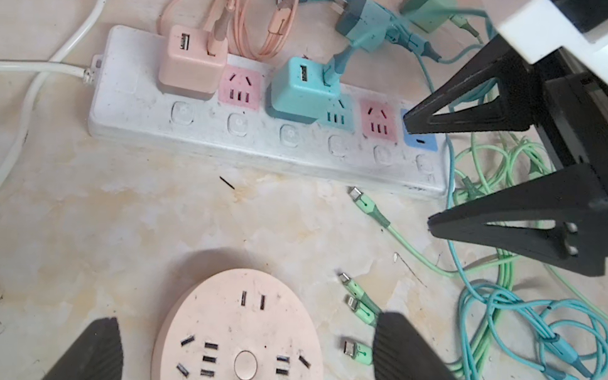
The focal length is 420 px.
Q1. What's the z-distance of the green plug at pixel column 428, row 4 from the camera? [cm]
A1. about 45.5 cm

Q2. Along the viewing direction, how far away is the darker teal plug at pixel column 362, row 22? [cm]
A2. about 40.6 cm

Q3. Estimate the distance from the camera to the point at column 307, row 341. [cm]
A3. about 28.8 cm

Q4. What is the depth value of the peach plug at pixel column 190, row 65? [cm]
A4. about 25.3 cm

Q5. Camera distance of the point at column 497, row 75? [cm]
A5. about 26.6 cm

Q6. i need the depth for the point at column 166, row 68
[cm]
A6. about 25.5 cm

